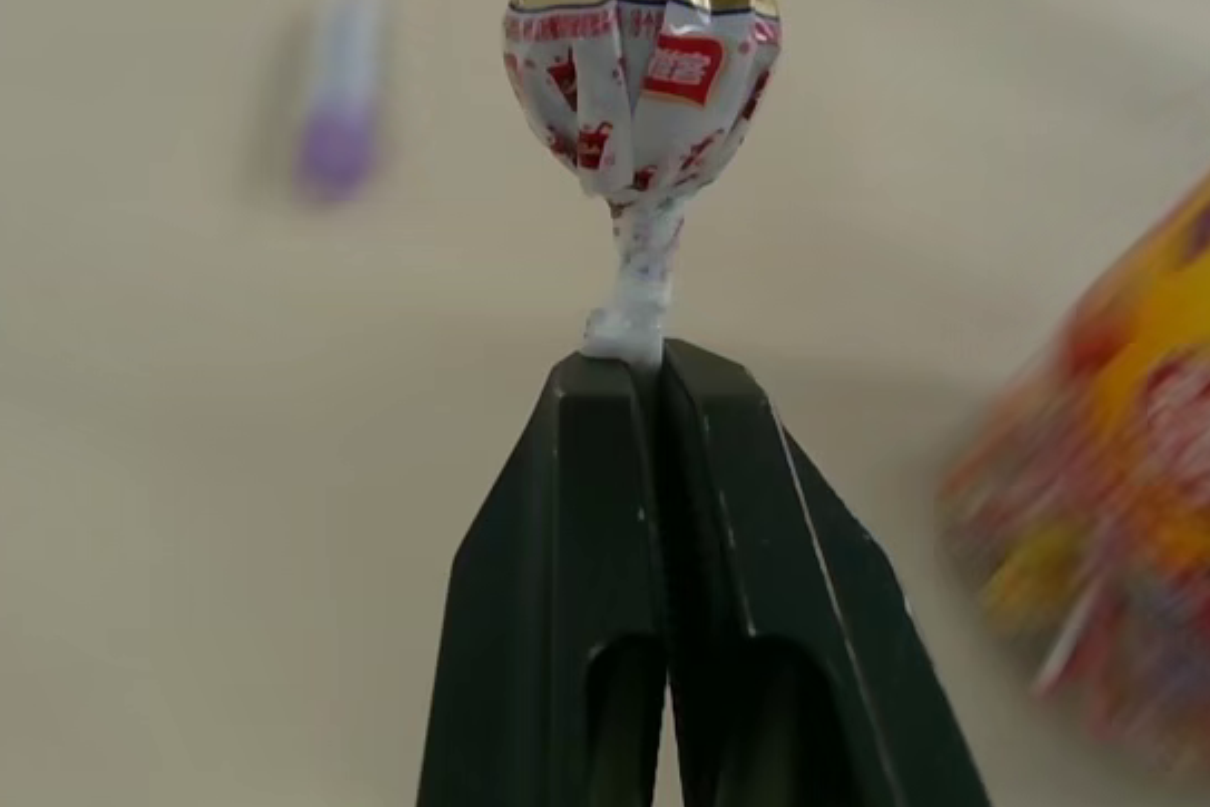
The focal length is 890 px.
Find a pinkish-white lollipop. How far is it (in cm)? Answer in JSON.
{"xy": [642, 45], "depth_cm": 9.1}
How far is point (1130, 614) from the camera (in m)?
0.191
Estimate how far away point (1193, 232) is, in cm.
17.9
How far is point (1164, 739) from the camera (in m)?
0.201
